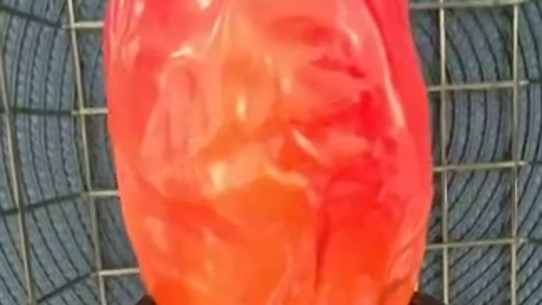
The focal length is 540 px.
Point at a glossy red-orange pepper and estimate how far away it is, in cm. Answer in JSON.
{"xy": [270, 101], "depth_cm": 8.1}
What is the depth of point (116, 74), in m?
0.090
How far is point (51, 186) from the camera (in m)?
0.195
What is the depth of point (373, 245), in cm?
8.8
